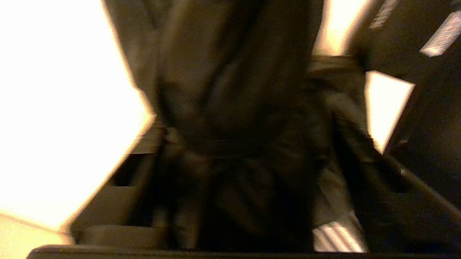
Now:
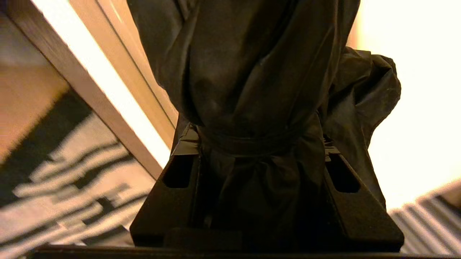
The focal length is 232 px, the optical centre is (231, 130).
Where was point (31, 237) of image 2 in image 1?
out of view
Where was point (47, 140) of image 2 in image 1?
out of view
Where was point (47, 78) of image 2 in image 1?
out of view
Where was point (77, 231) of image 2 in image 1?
out of view
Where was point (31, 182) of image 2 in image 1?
out of view
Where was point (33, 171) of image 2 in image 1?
out of view
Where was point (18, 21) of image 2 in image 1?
out of view
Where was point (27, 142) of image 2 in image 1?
out of view
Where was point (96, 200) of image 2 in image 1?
out of view
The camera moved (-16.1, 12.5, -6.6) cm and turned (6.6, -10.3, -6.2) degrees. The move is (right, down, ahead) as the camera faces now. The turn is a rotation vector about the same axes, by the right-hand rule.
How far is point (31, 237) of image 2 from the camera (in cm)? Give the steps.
Match in image 1: out of view, so can't triangulate
Depth ≈ 83.3 cm
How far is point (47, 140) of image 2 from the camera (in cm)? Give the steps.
Match in image 1: out of view, so can't triangulate
Depth ≈ 65.0 cm
